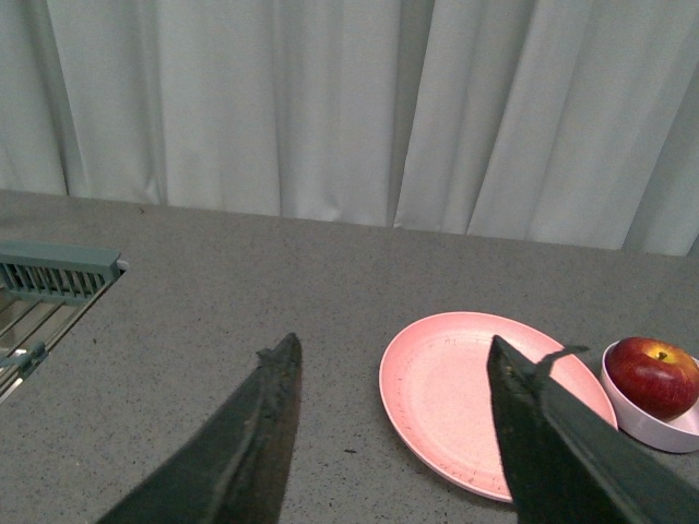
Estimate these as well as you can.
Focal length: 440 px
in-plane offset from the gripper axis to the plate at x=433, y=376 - right 8.1 centimeters / down 27.1 centimeters
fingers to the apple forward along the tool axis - 22.6 centimeters
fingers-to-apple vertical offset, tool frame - down 22.5 centimeters
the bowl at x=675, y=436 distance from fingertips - 44.1 centimeters
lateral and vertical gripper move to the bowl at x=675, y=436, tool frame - right 29.3 centimeters / down 26.9 centimeters
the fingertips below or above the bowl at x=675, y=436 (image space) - above
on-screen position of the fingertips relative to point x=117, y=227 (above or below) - below
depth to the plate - 47.3 centimeters
